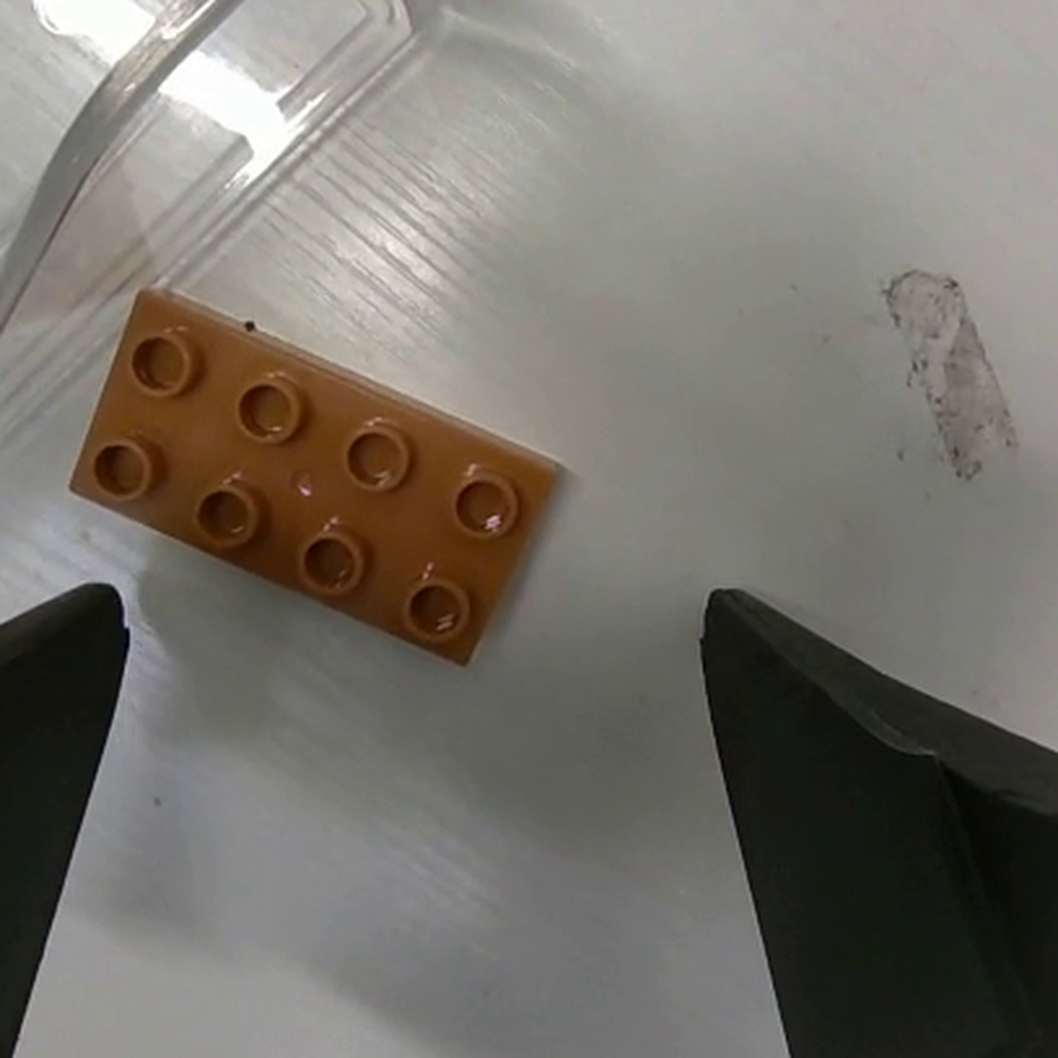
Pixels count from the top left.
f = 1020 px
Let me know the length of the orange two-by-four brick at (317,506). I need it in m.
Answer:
Probably 0.065 m.
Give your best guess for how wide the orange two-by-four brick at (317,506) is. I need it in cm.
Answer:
Somewhere near 3.2 cm.
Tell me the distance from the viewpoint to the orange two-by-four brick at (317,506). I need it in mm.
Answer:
146 mm.
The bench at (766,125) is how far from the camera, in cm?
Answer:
I'd say 13.6 cm.
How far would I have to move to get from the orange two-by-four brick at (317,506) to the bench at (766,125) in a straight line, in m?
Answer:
Best guess: 0.081 m.
